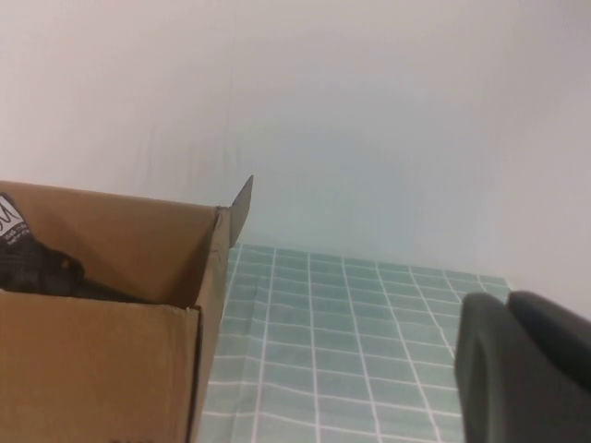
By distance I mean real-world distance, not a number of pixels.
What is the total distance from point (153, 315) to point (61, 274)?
0.710 ft

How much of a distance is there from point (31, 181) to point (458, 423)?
1.890 ft

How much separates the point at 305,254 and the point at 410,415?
0.357m

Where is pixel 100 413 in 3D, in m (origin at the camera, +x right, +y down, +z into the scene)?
(-0.110, 0.103, 0.322)

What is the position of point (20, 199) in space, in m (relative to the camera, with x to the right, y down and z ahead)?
(-0.243, -0.030, 0.503)

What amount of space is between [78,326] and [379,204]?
497mm

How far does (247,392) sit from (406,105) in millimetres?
404

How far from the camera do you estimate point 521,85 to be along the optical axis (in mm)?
676

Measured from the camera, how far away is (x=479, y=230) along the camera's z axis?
0.754m

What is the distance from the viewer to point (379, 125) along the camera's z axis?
0.694 metres

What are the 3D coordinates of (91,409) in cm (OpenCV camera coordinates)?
(-11.5, 10.0, 32.1)

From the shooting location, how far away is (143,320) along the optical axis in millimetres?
303

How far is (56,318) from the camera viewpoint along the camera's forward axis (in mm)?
300

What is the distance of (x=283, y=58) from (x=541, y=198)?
14.94 inches

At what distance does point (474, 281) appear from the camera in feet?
2.506

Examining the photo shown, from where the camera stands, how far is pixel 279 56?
2.126 feet

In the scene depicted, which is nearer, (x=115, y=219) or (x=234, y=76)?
(x=115, y=219)

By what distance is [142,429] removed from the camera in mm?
329

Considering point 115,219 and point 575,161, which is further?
point 575,161

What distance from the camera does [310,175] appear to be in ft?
2.362

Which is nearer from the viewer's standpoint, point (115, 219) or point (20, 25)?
point (115, 219)
